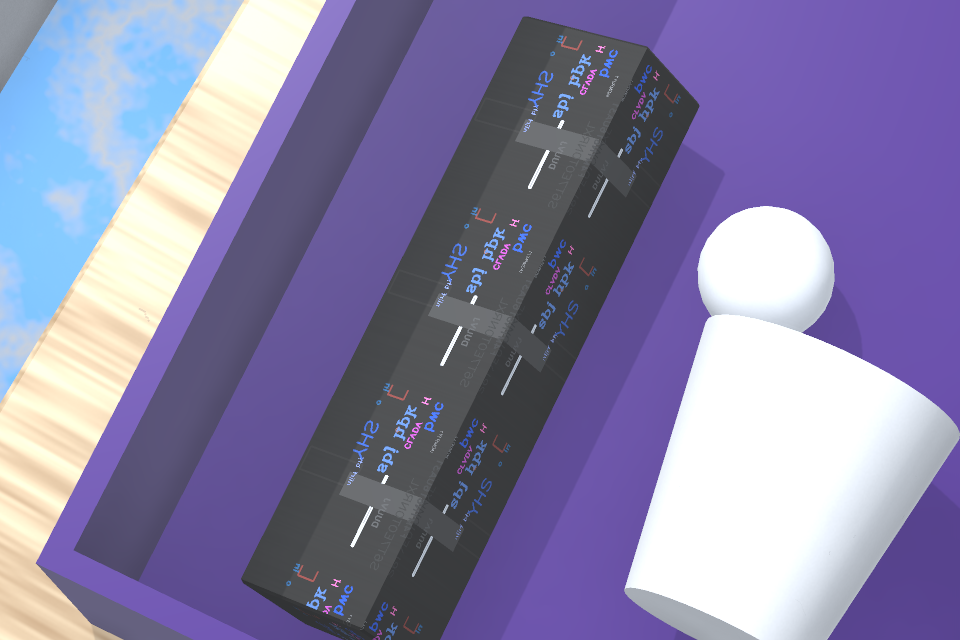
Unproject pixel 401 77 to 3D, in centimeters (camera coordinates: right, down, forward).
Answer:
(-2.4, -7.3, 99.9)

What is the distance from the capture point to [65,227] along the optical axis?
175.3 cm

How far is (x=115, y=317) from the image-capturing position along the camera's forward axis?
987 mm

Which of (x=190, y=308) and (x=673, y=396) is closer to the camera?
(x=190, y=308)

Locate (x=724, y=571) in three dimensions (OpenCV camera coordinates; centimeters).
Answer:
(6.6, 6.8, 89.7)

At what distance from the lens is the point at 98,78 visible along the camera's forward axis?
1771 millimetres

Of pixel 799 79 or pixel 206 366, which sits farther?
pixel 799 79

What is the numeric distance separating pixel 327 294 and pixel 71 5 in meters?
0.830

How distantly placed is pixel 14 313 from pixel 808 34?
2.694 feet

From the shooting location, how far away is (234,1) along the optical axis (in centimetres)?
178.0

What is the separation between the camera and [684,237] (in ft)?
3.242

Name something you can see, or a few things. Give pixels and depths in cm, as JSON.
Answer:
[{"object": "cup", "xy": [780, 485], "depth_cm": 89.8}, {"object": "ball", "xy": [767, 268], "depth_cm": 94.5}]

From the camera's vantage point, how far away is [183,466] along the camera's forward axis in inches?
37.48

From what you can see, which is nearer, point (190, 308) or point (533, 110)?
point (190, 308)

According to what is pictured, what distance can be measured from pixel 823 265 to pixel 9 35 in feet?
2.827

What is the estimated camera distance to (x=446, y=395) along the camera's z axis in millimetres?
927

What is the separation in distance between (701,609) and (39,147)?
930 mm

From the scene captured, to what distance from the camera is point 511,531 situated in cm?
96.9
